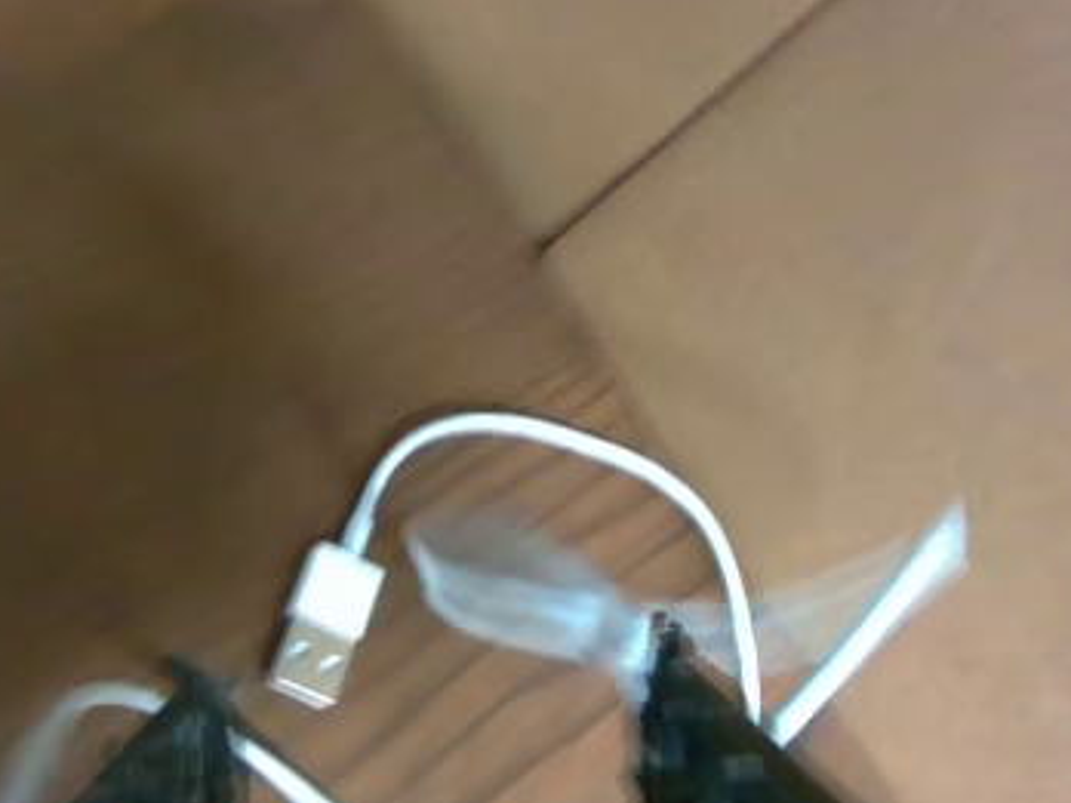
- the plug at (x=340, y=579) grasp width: 13 millimeters
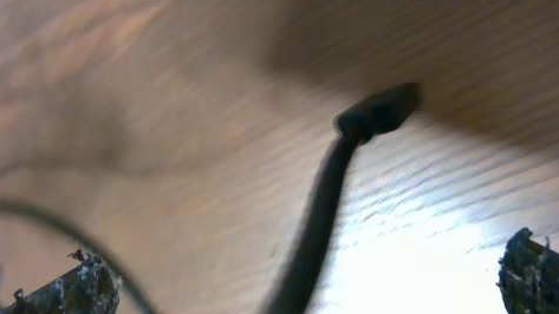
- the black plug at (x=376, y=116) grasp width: 16 millimeters
